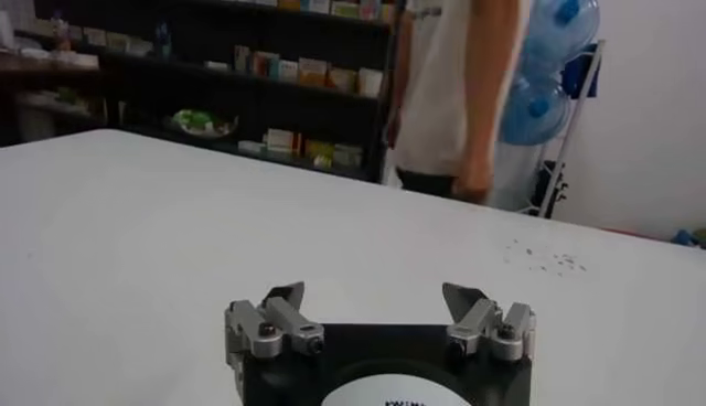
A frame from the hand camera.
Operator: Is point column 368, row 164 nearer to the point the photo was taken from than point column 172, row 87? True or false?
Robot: True
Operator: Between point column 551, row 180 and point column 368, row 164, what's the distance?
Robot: About 32.4 in
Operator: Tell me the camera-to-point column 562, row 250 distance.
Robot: About 20.9 in
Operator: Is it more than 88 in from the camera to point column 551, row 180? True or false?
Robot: False
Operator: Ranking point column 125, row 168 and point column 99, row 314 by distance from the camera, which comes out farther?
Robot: Point column 125, row 168
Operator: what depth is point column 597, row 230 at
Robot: About 24.7 in
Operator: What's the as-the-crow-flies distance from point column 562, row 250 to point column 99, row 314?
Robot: About 22.4 in
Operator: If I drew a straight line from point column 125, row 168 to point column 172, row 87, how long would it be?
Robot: About 68.1 in
